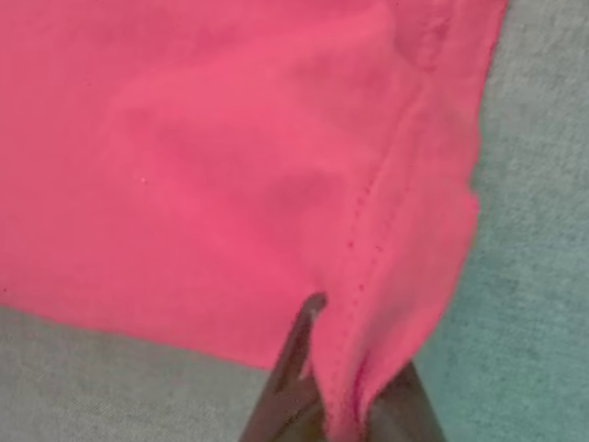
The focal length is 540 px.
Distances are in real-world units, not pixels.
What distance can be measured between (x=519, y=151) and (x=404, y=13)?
0.142ft

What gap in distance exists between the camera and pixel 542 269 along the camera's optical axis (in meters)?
0.124

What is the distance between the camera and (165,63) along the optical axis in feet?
0.503

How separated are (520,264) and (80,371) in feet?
0.430

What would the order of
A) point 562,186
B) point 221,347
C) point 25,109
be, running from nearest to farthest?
point 562,186 < point 221,347 < point 25,109

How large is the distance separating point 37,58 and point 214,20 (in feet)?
0.185

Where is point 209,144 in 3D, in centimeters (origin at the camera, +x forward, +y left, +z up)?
(14.0, 2.1, 1.9)

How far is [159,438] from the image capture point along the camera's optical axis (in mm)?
159

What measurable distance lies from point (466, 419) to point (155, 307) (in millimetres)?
88

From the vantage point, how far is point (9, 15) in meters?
0.170

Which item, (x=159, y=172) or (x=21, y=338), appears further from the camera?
(x=21, y=338)

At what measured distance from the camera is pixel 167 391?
0.515 feet

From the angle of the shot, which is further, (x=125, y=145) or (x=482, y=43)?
(x=125, y=145)

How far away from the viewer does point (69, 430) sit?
0.171 metres

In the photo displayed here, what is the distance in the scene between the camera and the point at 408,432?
0.227 feet

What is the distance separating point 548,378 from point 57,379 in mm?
143

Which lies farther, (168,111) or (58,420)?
(58,420)

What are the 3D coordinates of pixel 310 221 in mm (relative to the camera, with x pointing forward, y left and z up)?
(126, -4, 0)

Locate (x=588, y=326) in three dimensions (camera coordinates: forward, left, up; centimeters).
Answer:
(12.0, -6.9, -2.4)

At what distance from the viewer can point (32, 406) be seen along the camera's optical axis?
0.175m

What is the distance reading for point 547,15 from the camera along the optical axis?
0.126m

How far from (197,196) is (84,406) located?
79 millimetres

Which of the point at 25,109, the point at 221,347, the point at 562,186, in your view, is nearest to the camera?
the point at 562,186
